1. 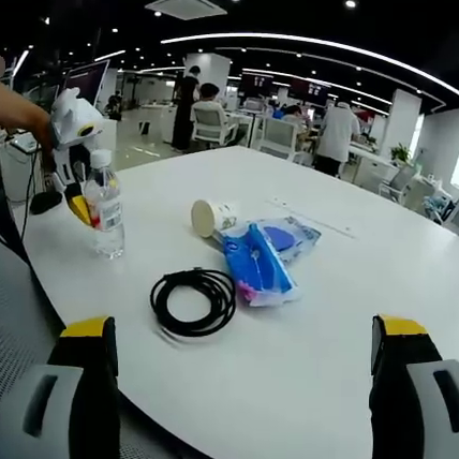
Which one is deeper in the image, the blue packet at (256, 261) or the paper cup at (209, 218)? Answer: paper cup
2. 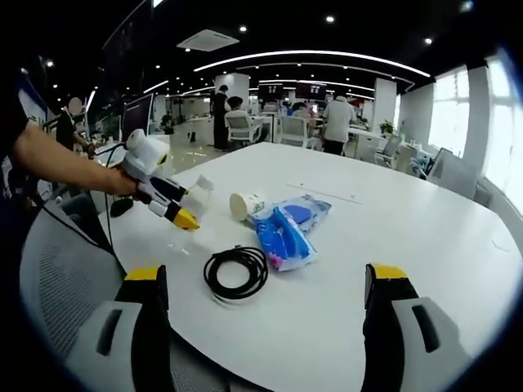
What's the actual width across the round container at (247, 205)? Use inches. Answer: 2.4
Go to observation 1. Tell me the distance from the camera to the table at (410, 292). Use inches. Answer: 15.0
